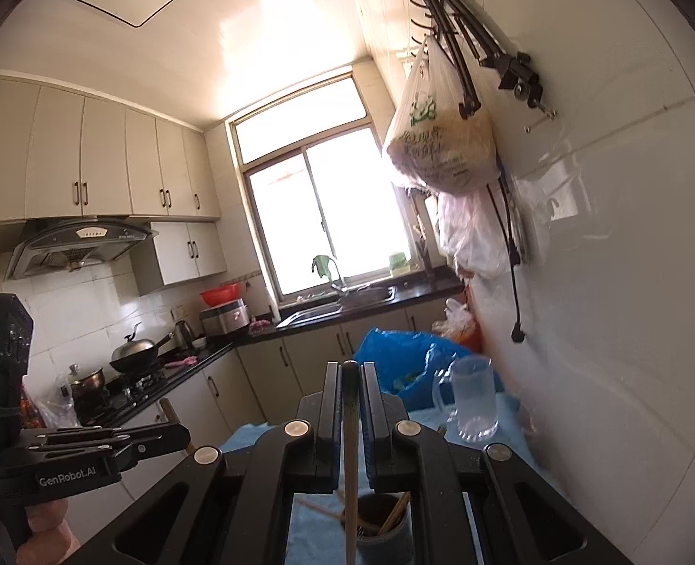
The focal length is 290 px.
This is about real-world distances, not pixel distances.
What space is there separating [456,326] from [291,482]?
4.213 feet

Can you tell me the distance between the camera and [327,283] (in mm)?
2285

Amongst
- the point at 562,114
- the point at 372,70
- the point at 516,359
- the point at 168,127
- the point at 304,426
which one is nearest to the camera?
the point at 304,426

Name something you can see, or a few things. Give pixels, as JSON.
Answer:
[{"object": "cup", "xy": [382, 532]}]

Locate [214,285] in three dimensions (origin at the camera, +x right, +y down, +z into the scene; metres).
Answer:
(-1.149, 0.019, 2.347)

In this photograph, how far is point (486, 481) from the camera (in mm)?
58

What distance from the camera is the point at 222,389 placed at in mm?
1522

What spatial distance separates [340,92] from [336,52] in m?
0.38

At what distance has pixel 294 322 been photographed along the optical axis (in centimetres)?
179.8

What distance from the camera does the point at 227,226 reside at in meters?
2.25

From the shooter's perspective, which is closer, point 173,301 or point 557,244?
point 557,244

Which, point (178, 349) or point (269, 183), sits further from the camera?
point (269, 183)

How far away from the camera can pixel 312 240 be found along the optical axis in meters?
2.26

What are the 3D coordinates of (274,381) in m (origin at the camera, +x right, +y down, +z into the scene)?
(-0.467, 0.628, 1.753)

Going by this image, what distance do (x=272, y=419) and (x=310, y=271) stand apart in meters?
1.16

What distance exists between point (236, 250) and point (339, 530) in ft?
7.31

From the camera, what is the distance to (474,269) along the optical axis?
26.31 inches

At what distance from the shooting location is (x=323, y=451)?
0.240 feet
